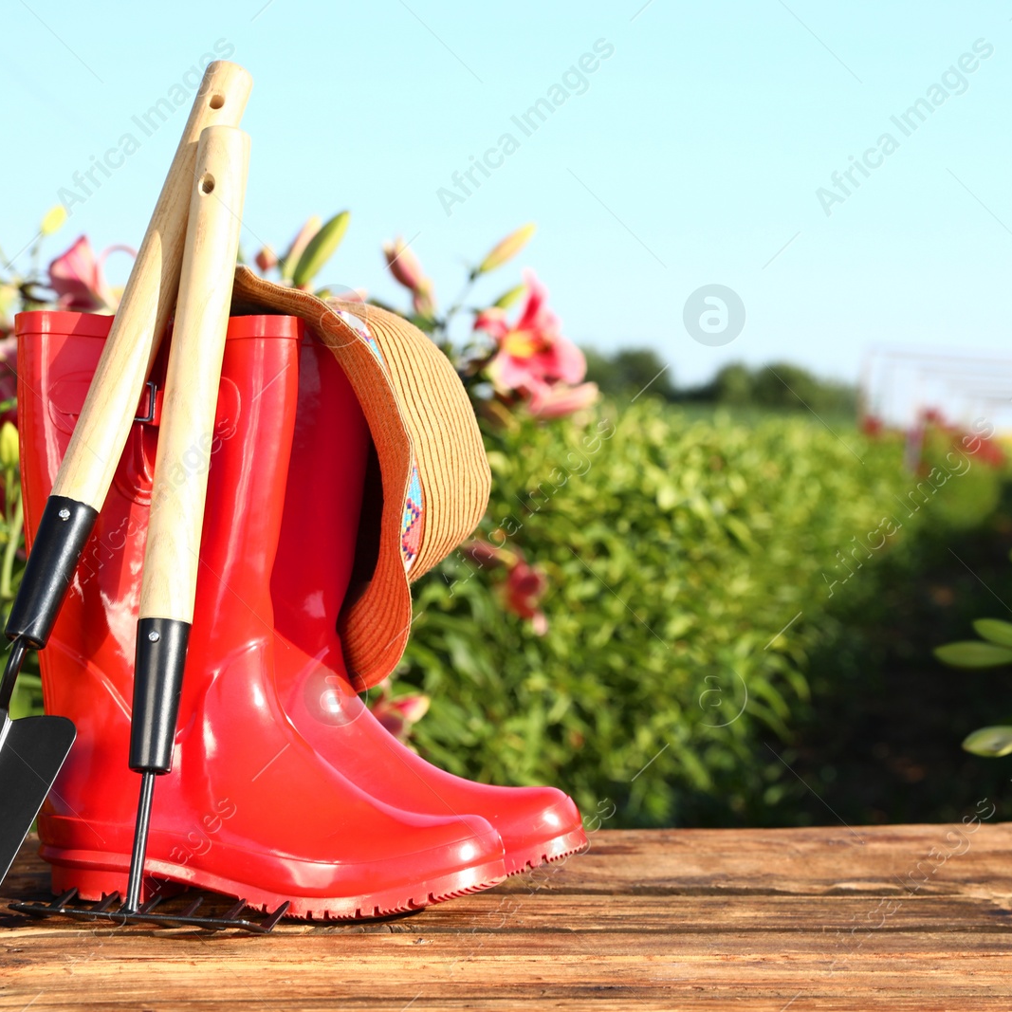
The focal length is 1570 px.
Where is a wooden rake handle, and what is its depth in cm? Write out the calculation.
Pixel: (186, 445)
Opposite edges: (145, 768), (227, 131)
Size in the image = √((227 - 145)² + (768 - 131)²) = 642 px
Physical size ≈ 35.6 cm
Distance from the camera = focal length × physical size / size in the image = 1570 × 35.6 / 642 = 87.1 cm
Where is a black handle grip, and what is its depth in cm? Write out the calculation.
Pixel: (157, 692)
Opposite edges: (150, 771), (165, 619)
Size in the image = √((165 - 150)² + (771 - 619)²) = 153 px
Physical size ≈ 8.2 cm
Distance from the camera = focal length × physical size / size in the image = 1570 × 8.2 / 153 = 84.1 cm
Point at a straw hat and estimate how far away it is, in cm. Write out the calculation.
Pixel: (404, 452)
Opposite edges: (368, 306), (398, 662)
Size in the image = √((398 - 368)² + (662 - 306)²) = 357 px
Physical size ≈ 21.7 cm
Distance from the camera = focal length × physical size / size in the image = 1570 × 21.7 / 357 = 95.4 cm
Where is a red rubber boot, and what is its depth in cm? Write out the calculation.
Pixel: (227, 695)
Opposite edges: (82, 318), (295, 913)
Size in the image = √((295 - 82)² + (913 - 318)²) = 632 px
Physical size ≈ 36.9 cm
Distance from the camera = focal length × physical size / size in the image = 1570 × 36.9 / 632 = 91.7 cm
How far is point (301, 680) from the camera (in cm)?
95.7
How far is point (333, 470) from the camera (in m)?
0.969
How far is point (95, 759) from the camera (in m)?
0.920
